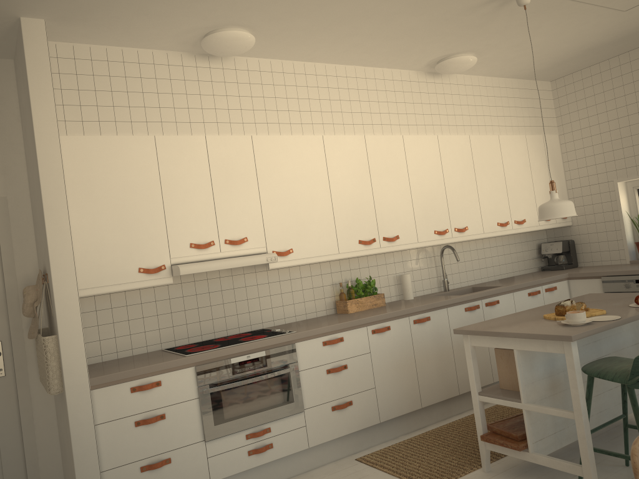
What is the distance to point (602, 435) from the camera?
361 cm

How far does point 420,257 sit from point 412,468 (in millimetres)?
2053

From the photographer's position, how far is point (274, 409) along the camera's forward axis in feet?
11.6

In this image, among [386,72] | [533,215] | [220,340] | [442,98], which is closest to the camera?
[220,340]

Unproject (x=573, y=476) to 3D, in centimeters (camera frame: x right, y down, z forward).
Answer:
(142, 135, 309)

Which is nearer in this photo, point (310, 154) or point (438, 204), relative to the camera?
point (310, 154)

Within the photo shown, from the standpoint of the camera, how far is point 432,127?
486 centimetres

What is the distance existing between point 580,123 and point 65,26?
4.76 metres

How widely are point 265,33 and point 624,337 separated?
306cm

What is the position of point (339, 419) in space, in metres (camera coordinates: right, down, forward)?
(0.13, 1.26, 3.79)

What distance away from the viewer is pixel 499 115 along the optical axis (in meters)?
5.35

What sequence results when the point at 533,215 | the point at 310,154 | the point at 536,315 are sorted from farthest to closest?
the point at 533,215 > the point at 310,154 > the point at 536,315

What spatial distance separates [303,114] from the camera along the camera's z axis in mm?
4173

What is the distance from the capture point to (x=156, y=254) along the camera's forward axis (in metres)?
3.48

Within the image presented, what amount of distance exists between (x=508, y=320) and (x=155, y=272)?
2.19 meters

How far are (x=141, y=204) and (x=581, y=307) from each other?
2.71 m

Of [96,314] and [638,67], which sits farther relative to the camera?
[638,67]

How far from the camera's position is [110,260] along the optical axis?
3.33m

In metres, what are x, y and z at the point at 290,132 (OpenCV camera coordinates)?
(-0.21, -0.76, 4.10)

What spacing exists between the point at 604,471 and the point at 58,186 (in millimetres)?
3396

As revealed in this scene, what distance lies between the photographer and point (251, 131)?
3.93 m

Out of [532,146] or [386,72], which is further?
[532,146]

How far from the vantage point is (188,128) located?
145 inches
